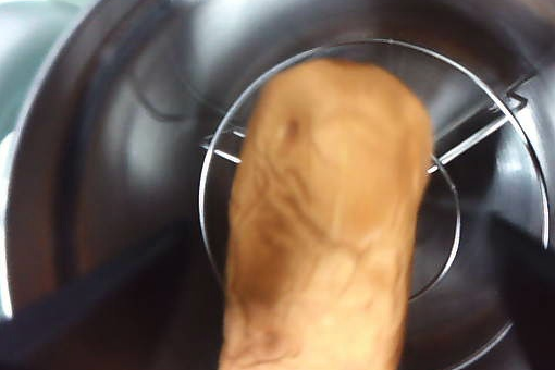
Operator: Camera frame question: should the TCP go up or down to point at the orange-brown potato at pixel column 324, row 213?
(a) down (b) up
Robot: b
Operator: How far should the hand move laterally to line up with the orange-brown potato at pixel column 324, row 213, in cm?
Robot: Left: 0.4 cm
